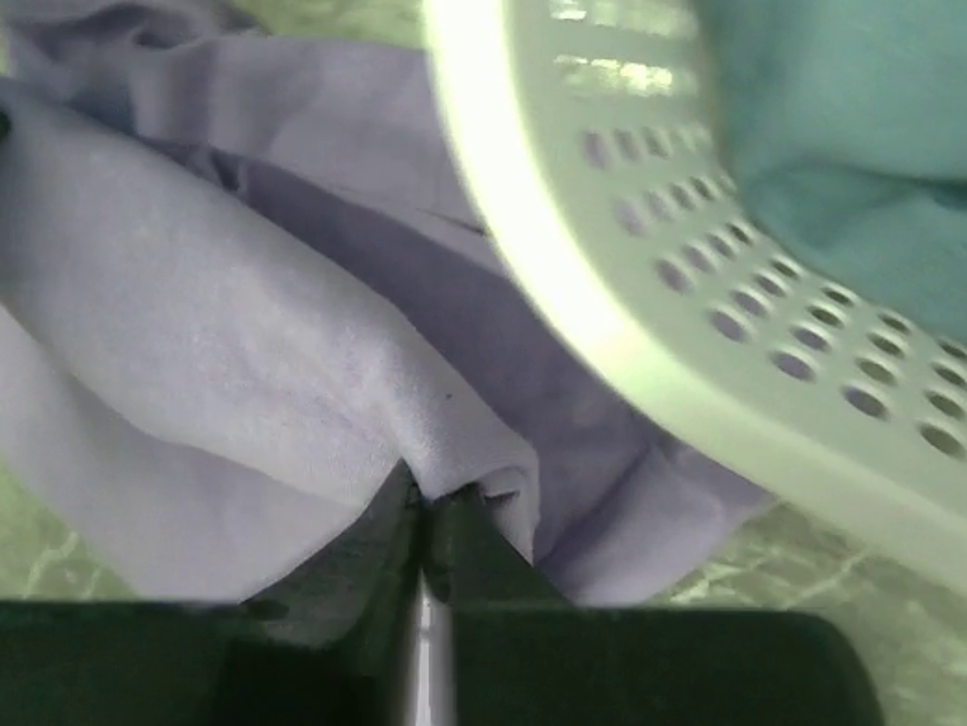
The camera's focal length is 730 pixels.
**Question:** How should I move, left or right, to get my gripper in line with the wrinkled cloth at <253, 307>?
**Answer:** left

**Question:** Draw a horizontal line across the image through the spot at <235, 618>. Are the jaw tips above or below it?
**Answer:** In the image, the jaw tips are above the spot at <235, 618>.

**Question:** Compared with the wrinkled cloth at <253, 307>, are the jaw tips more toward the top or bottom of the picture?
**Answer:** The jaw tips are nearer the bottom of the picture than the wrinkled cloth at <253, 307>.

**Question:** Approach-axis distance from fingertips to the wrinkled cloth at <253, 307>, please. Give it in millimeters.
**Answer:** Roughly 42 mm ahead of the tips.

